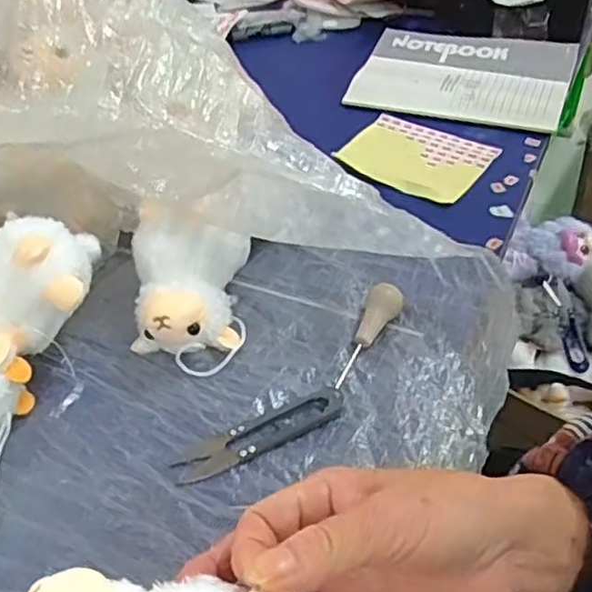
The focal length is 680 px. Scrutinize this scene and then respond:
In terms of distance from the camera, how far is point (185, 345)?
417mm

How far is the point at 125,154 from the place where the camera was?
41.6 cm

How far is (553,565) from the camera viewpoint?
0.28 metres

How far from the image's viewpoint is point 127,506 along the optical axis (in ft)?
1.19

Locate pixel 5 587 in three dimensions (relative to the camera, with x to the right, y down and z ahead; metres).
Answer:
(-0.143, 0.143, 0.335)

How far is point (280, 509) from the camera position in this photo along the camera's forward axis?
0.914ft

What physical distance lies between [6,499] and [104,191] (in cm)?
19.3

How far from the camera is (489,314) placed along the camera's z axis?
1.382 ft

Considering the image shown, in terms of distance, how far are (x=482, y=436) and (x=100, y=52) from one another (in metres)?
0.33

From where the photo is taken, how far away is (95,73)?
434 mm

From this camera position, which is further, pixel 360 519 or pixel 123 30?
pixel 123 30

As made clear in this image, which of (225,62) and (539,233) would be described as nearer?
(225,62)

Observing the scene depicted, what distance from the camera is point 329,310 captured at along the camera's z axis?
46.1cm

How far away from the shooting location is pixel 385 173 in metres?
0.56

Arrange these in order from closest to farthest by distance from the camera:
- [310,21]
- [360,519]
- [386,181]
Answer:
[360,519] → [386,181] → [310,21]

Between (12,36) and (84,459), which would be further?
(12,36)

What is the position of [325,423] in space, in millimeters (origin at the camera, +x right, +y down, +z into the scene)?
(17, 74, 396)

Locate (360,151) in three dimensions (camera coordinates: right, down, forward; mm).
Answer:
(54, -121, 576)

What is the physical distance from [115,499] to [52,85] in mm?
259

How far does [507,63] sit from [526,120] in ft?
0.32

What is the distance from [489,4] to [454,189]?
0.28 meters

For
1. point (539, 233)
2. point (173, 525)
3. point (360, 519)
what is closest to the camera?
point (360, 519)

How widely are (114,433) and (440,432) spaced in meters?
0.19
